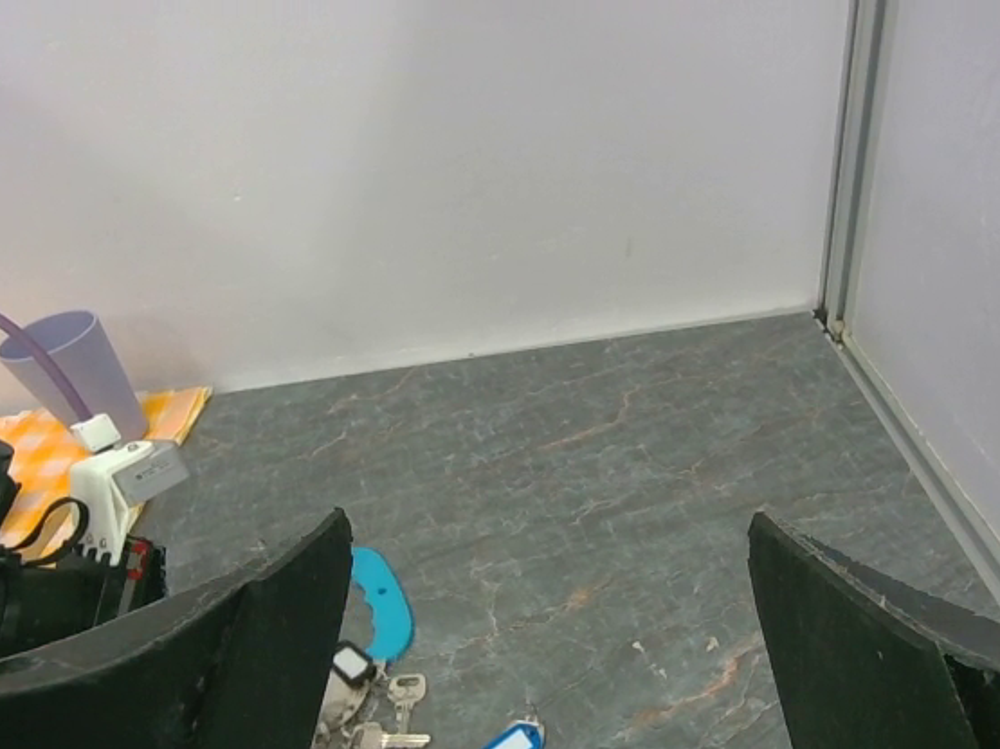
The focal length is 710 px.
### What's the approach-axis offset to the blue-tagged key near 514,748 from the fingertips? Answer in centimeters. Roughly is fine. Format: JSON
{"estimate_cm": 5}

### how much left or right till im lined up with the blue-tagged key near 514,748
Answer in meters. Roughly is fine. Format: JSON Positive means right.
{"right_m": -0.02}

